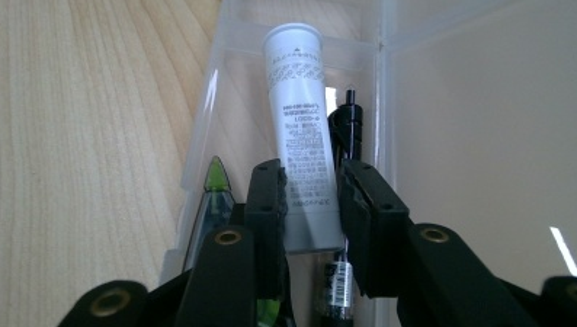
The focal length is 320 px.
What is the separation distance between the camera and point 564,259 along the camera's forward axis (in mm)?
142

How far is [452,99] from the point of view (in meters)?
0.160

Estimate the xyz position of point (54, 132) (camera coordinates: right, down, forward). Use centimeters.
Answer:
(-9.8, -1.3, 12.9)

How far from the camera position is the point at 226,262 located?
0.061 m

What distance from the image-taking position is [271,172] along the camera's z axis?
93 millimetres

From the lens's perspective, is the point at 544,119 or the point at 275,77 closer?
the point at 275,77

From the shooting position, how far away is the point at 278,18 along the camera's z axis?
0.161 meters

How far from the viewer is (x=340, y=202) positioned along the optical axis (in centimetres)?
9.7

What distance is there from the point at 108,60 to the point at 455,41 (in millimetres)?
176

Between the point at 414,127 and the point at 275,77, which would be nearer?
the point at 275,77

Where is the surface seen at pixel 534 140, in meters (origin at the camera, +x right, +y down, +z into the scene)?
(0.123, -0.012, 0.159)

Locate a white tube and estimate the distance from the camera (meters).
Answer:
(303, 134), 0.103 meters

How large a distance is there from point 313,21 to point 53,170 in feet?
0.451

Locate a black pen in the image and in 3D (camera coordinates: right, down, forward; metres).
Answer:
[349, 125], at (0.025, -0.016, 0.130)

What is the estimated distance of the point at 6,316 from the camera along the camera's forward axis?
109 mm

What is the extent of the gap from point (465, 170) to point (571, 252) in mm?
58

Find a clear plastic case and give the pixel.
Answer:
(217, 98)

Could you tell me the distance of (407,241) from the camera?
0.069 m

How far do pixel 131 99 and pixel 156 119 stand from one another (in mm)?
15

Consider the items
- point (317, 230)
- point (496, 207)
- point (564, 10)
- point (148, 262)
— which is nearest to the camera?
point (317, 230)
